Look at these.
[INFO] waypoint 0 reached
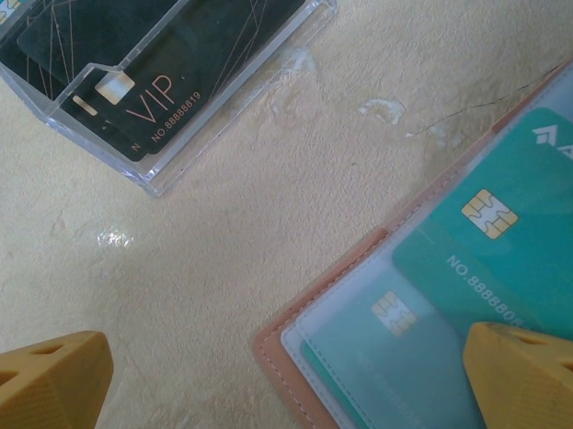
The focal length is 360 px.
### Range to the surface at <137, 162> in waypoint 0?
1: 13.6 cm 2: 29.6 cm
1

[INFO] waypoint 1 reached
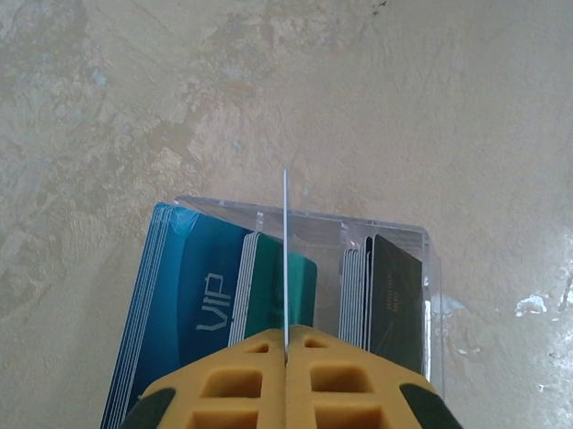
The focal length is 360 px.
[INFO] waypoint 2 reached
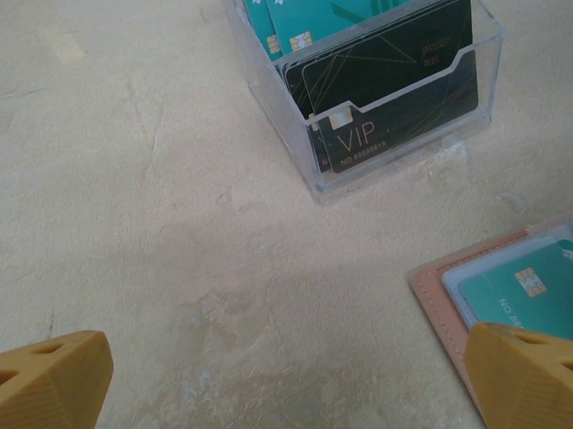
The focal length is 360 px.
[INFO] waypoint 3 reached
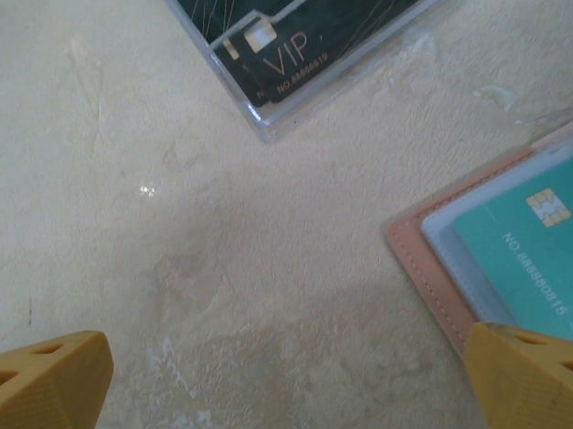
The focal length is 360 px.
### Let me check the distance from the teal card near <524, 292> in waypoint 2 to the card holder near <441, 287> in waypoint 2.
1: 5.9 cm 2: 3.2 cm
2

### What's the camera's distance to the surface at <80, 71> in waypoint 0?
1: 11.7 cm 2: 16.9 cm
1

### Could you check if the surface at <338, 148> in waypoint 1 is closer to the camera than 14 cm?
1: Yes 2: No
2

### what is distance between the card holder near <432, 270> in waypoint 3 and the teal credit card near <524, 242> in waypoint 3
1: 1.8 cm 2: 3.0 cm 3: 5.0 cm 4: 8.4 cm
2

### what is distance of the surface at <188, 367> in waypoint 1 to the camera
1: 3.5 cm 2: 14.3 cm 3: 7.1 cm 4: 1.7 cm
3

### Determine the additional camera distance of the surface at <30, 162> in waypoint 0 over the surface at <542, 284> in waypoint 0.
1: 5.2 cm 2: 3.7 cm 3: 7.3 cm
3

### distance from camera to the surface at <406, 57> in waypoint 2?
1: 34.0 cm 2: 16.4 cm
2

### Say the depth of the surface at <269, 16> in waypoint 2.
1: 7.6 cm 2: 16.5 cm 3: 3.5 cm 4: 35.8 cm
2

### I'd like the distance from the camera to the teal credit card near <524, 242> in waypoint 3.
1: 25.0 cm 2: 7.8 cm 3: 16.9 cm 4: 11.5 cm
4

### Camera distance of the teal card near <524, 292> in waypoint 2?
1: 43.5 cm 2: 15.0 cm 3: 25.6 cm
2

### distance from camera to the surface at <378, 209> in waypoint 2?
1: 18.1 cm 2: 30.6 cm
1

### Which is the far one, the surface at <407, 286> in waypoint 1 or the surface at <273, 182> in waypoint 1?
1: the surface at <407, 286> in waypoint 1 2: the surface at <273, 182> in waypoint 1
2

